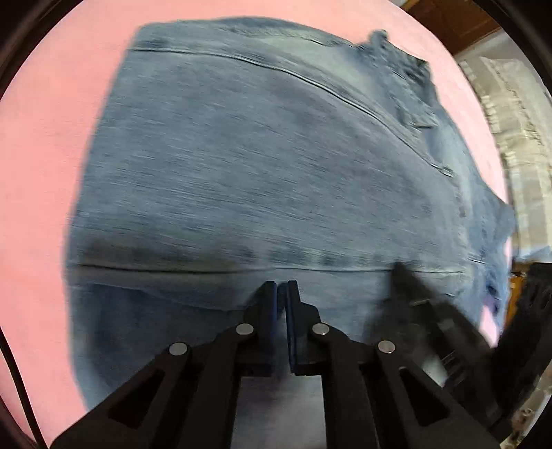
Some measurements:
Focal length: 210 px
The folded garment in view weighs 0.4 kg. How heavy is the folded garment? 0.4 kg
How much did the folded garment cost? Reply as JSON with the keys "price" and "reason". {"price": null, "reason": "The photo doesn't show what the garment cost."}
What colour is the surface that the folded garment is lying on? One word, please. Pink
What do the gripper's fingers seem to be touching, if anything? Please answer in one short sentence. The black fingers seem to be touching the lower part of a blue denim garment.
Tell me how far into the scene point 140,212 sits, measured from the camera. Approximately 3.9 inches.
Estimate depth: the faded blue denim jacket located at 262,166. Approximately 4.6 inches.
